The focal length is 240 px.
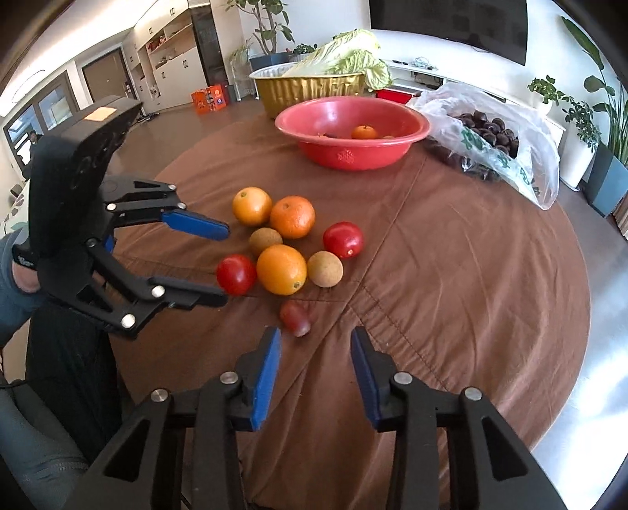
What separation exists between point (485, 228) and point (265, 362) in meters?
0.243

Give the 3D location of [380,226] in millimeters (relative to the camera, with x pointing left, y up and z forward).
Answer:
(-61, 42, 212)

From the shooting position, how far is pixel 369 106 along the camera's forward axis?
0.302 metres

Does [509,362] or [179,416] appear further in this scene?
[509,362]

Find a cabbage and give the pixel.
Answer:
(349, 55)

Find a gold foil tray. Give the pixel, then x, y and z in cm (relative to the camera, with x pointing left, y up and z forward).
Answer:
(310, 92), at (0.7, 30.2, 32.2)

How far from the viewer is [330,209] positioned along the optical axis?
23.1 cm

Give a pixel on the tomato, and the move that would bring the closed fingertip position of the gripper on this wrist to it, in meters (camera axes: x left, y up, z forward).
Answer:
[236,275], offset (0.057, 0.035, 0.037)

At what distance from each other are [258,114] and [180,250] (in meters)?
0.410

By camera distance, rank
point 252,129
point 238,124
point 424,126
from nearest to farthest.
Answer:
point 424,126
point 252,129
point 238,124

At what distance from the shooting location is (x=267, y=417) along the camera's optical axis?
12.8 centimetres

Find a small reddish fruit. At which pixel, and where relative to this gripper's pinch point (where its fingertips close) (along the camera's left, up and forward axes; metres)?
[295, 318], offset (0.014, 0.006, 0.026)

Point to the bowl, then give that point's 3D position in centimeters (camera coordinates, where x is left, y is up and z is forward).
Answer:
(353, 157), at (-4.1, 12.1, 23.1)

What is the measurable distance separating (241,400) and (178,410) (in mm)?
23

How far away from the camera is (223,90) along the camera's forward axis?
2093mm

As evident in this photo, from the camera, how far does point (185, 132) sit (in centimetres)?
193.0

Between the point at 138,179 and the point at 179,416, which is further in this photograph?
the point at 138,179

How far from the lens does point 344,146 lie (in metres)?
0.205

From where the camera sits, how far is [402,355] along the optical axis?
0.473 feet

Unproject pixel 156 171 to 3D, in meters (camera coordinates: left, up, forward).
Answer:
(1.271, 0.814, 1.505)

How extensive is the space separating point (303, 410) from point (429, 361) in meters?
0.087

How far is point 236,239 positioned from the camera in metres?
0.219
